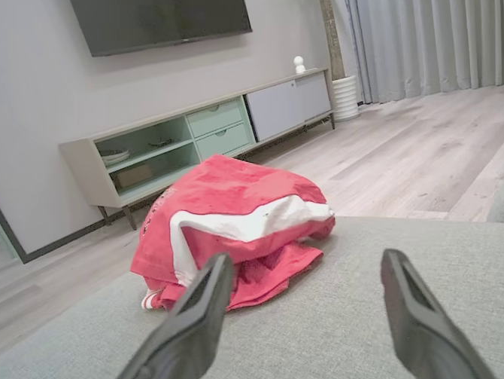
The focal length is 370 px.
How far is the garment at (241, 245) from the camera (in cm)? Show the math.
Actual size: about 18.3 cm
Edge pixels: (144, 222), (312, 262)
Size in the image = sqrt((312 - 144)^2 + (262 - 222)^2) = 173 px
Distance = focal length * actual size / size in the image = 370 * 18.3 / 173 = 39.1 cm
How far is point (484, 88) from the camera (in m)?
3.16
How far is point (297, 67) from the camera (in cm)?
305.3
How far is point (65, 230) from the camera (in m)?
2.00
